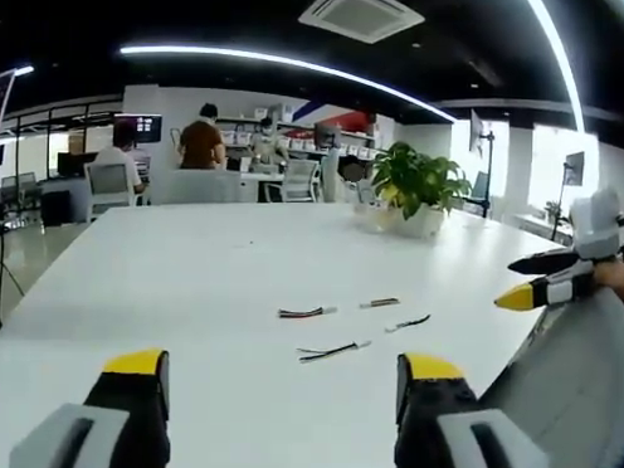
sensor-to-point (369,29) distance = 2.32 m
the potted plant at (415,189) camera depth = 0.83 m
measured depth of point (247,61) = 4.33 m
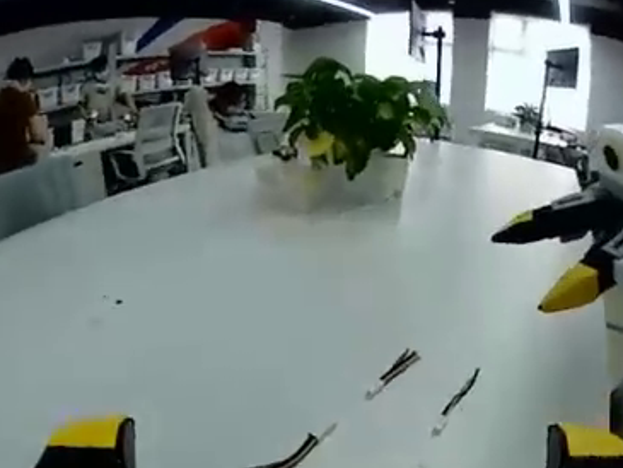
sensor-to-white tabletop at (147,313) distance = 0.43 m
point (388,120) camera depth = 0.71 m
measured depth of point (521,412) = 0.26 m
